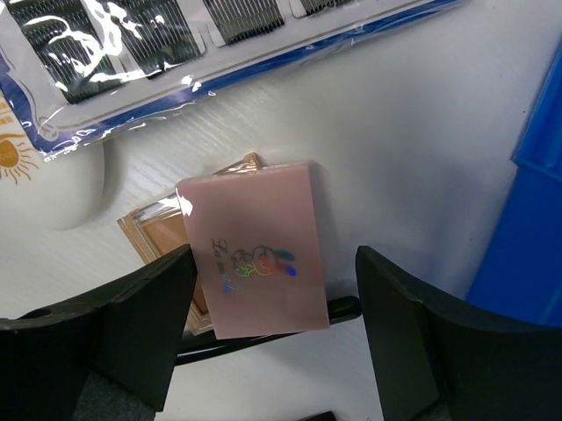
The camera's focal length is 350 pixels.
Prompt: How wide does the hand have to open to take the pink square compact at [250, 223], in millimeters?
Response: 51 mm or so.

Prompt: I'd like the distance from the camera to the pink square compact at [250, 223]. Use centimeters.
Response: Roughly 13.6 cm.

